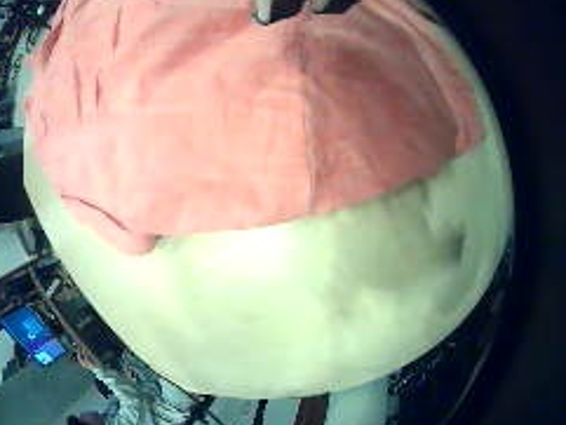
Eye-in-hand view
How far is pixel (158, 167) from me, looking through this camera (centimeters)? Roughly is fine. Roughly 9 centimeters from the viewpoint.
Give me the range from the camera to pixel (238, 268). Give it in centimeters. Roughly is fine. It's about 13 centimeters away.
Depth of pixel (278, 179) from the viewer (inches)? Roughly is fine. Depth: 4 inches.
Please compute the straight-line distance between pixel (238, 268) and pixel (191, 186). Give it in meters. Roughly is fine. About 0.07 meters, straight-line.
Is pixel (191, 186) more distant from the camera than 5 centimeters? yes
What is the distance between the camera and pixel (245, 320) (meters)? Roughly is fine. Its depth is about 0.15 meters.
